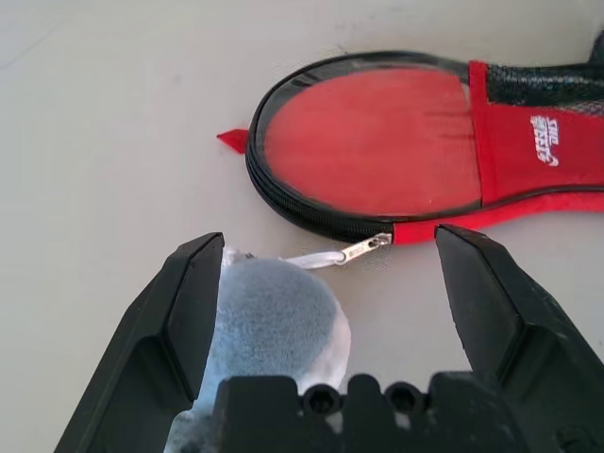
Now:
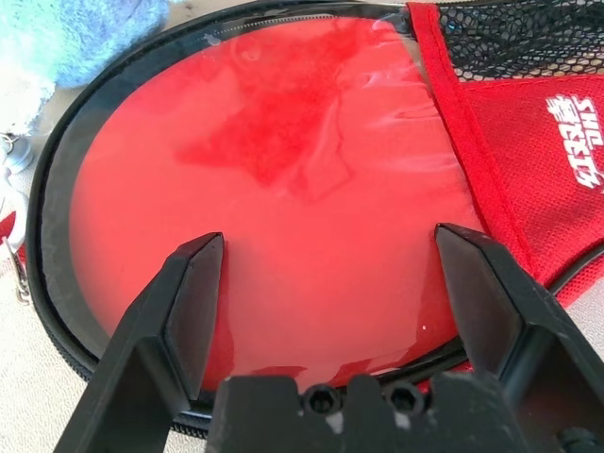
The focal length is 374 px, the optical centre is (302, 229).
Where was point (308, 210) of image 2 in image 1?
[384, 159]
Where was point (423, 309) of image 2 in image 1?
[429, 204]
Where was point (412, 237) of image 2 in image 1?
[434, 177]
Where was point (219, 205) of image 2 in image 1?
[340, 149]
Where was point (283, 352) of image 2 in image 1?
[356, 207]
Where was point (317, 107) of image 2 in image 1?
[402, 118]
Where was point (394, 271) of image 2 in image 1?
[420, 188]
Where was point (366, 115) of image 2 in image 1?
[427, 125]
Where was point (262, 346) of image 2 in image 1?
[347, 204]
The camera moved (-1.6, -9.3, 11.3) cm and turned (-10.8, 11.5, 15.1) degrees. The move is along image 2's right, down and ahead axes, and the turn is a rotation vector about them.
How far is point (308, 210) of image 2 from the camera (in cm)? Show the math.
Match in image 1: (384, 159)
Lens distortion: small
Corrected for the turn = (384, 159) rotated by (10.8, -11.5, -15.1) degrees = (280, 75)
Shift in y = 75 - 210 = -135 px
Pixels from centre = 75 - 229 = -154 px
Depth = (focal length · move down - pixels from centre · move ahead) / shift = (374 · (-9.3) - (-154) · 11.3) / (-135) = (-3478.2 - (-1740.2)) / (-135) = -1738 / (-135) = 12.9 cm
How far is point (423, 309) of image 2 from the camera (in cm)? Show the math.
Match in image 1: (429, 204)
Lens distortion: small
Corrected for the turn = (429, 204) rotated by (10.8, -11.5, -15.1) degrees = (334, 112)
Shift in y = 112 - 309 = -197 px
Pixels from centre = 112 - 229 = -117 px
Depth = (focal length · move down - pixels from centre · move ahead) / shift = (374 · (-9.3) - (-117) · 11.3) / (-197) = (-3478.2 - (-1322.1)) / (-197) = -2156.1 / (-197) = 10.9 cm
